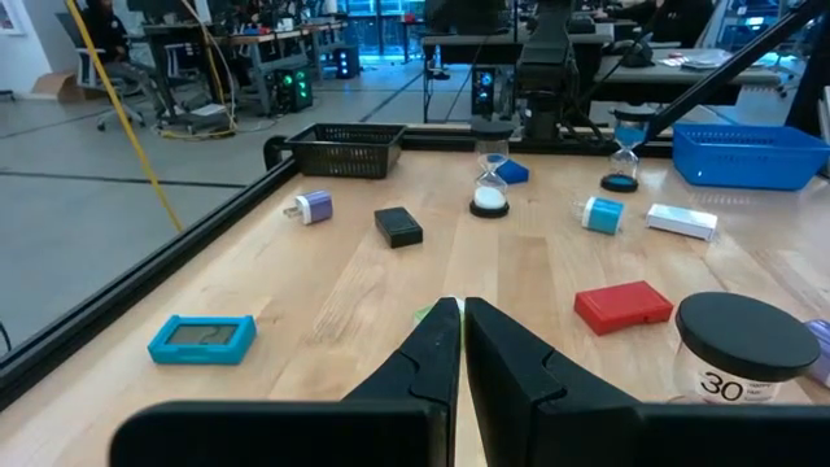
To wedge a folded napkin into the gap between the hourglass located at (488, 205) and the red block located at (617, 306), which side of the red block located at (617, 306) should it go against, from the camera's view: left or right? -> left
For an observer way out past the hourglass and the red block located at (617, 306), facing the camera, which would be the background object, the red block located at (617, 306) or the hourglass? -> the red block
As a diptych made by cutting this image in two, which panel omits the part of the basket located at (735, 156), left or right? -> left
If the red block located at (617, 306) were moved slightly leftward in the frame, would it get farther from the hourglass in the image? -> no
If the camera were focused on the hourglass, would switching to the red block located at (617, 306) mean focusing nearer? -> yes
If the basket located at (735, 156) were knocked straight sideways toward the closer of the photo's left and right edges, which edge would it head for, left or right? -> right
